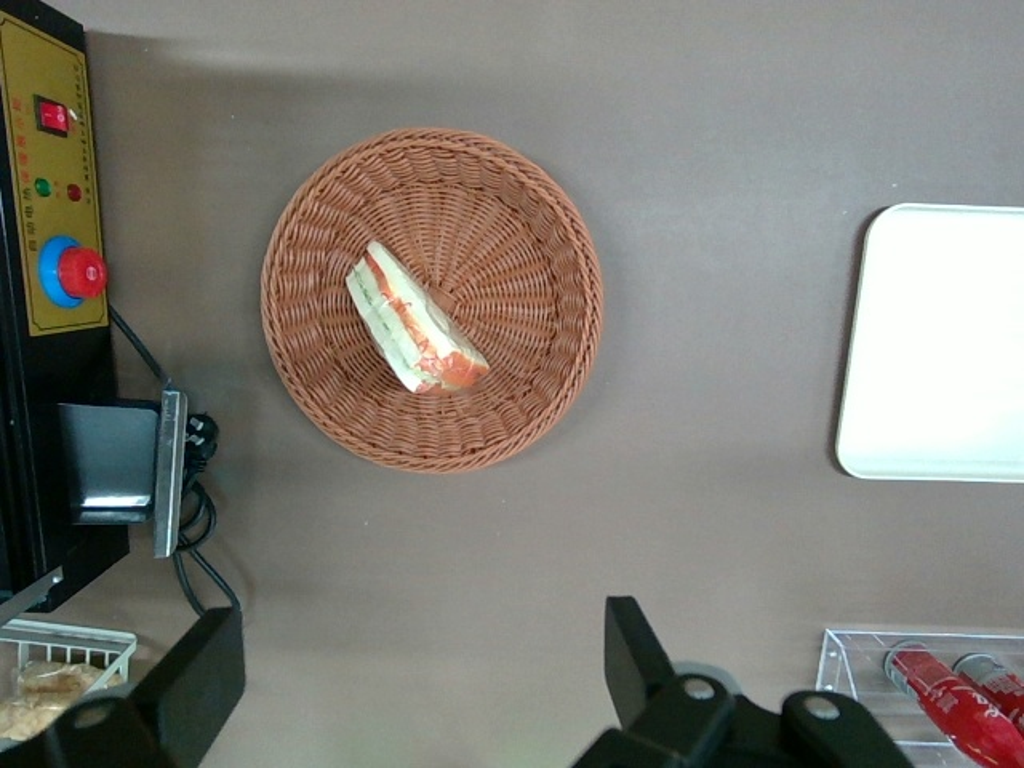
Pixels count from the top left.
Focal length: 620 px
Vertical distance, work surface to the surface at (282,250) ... 46 mm
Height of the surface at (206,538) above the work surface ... 18 mm
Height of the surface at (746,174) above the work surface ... 0 mm
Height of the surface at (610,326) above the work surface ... 0 mm
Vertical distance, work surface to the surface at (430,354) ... 121 mm
